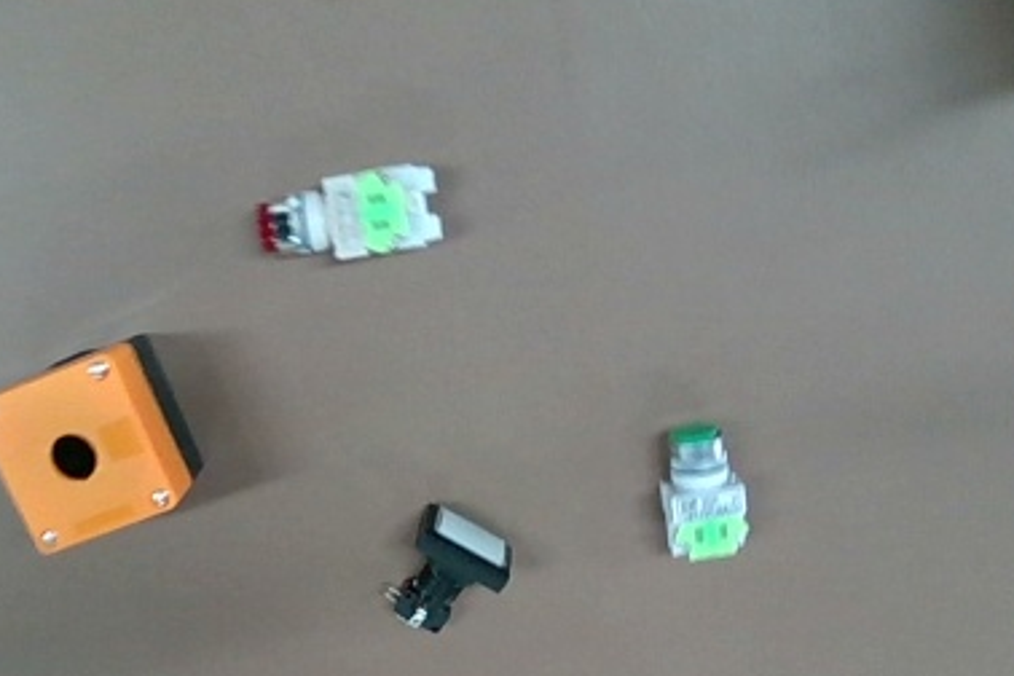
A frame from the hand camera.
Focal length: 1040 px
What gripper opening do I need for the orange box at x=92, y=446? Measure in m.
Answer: About 0.086 meters across.
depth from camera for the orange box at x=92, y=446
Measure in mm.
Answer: 477 millimeters.
